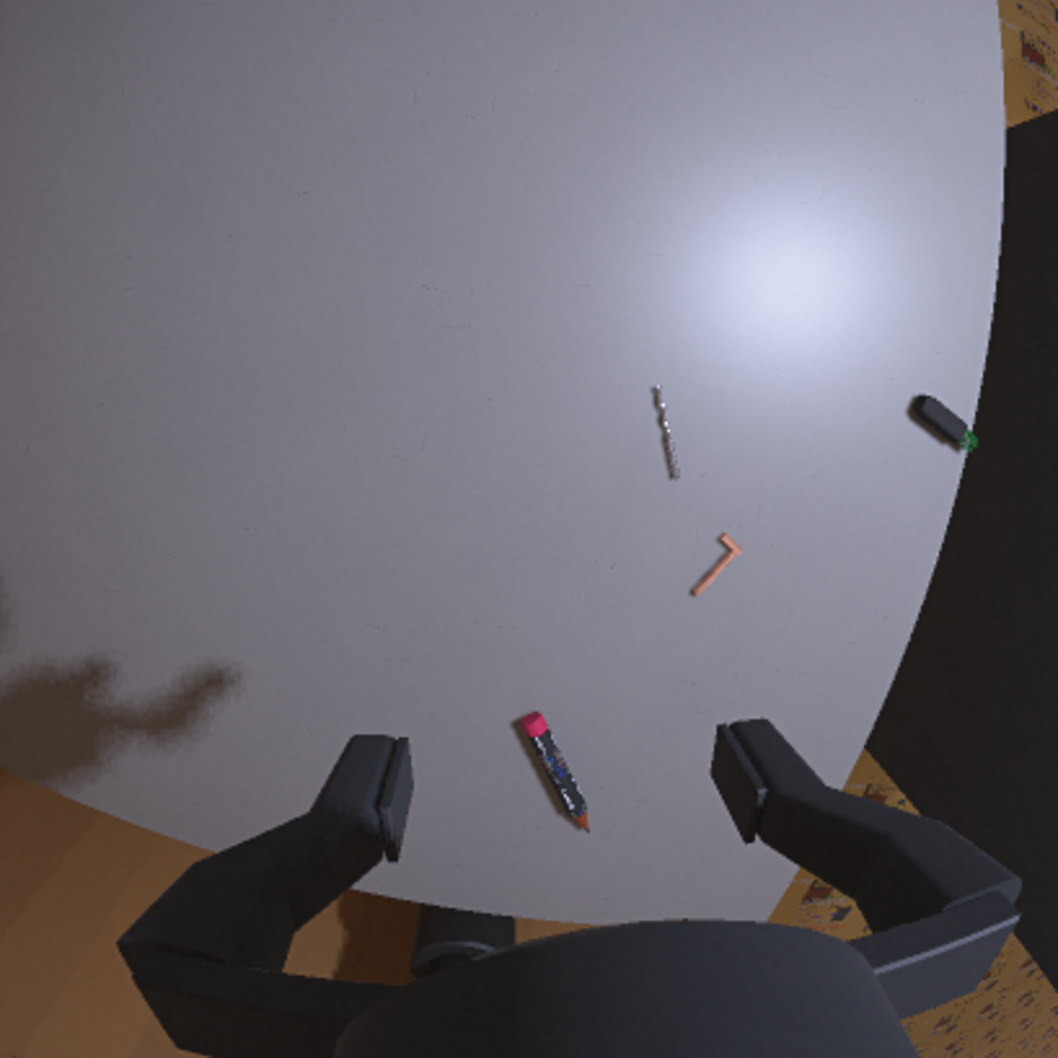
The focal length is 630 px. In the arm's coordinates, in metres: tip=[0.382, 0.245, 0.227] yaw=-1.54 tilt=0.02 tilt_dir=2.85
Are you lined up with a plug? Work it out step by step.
Plug: at (945, 422)
Where the gripper would land: (525, 494)
Error right in the picture: about 0.270 m
Error up in the picture: about 0.047 m
Picture right, in the arm's axes = (cos(yaw), sin(yaw)) = (cos(-1.54), sin(-1.54)) = (0.031, -1.000)
Picture up, in the arm's axes = (-sin(yaw), cos(yaw)) = (1.000, 0.031)
Move = error right * picture right + error up * picture up = 0.270 * (0.031, -1.000) + 0.047 * (1.000, 0.031) = (0.055, -0.269) m
Goal = tip + move = (0.382, 0.245) + (0.055, -0.269) = (0.437, -0.024) m
Distance to move = sqrt(0.055^2 + (-0.269)^2) = 0.275 m
Lined up (within 0.02 m)? 0.275 >= 0.02, so no
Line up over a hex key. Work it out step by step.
Hex key: at (728, 557)
Where the gripper would land: (525, 494)
Error right in the picture: about 0.121 m
Error up in the picture: about -0.039 m
Picture right, in the arm's axes = (cos(yaw), sin(yaw)) = (cos(-1.54), sin(-1.54)) = (0.031, -1.000)
Picture up, in the arm's axes = (-sin(yaw), cos(yaw)) = (1.000, 0.031)
Move = error right * picture right + error up * picture up = 0.121 * (0.031, -1.000) + (-0.039) * (1.000, 0.031) = (-0.035, -0.122) m
Goal = tip + move = (0.382, 0.245) + (-0.035, -0.122) = (0.347, 0.123) m
Distance to move = sqrt((-0.035)^2 + (-0.122)^2) = 0.127 m
Already lined up (within 0.02 m)? 0.127 >= 0.02, so no
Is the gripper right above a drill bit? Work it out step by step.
Drill bit: at (668, 438)
Where the gripper would land: (525, 494)
Error right in the picture: about 0.081 m
Error up in the picture: about 0.032 m
Picture right, in the arm's axes = (cos(yaw), sin(yaw)) = (cos(-1.54), sin(-1.54)) = (0.031, -1.000)
Picture up, in the arm's axes = (-sin(yaw), cos(yaw)) = (1.000, 0.031)
Move = error right * picture right + error up * picture up = 0.081 * (0.031, -1.000) + 0.032 * (1.000, 0.031) = (0.035, -0.080) m
Goal = tip + move = (0.382, 0.245) + (0.035, -0.080) = (0.417, 0.165) m
Distance to move = sqrt(0.035^2 + (-0.080)^2) = 0.087 m
Lined up (within 0.02 m)? 0.087 >= 0.02, so no
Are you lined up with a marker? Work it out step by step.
Marker: at (554, 766)
Where the gripper would land: (525, 494)
Error right in the picture: about 0.017 m
Error up in the picture: about -0.174 m
Picture right, in the arm's axes = (cos(yaw), sin(yaw)) = (cos(-1.54), sin(-1.54)) = (0.031, -1.000)
Picture up, in the arm's axes = (-sin(yaw), cos(yaw)) = (1.000, 0.031)
Move = error right * picture right + error up * picture up = 0.017 * (0.031, -1.000) + (-0.174) * (1.000, 0.031) = (-0.173, -0.022) m
Goal = tip + move = (0.382, 0.245) + (-0.173, -0.022) = (0.209, 0.223) m
Distance to move = sqrt((-0.173)^2 + (-0.022)^2) = 0.174 m
Lined up (within 0.02 m)? 0.174 >= 0.02, so no
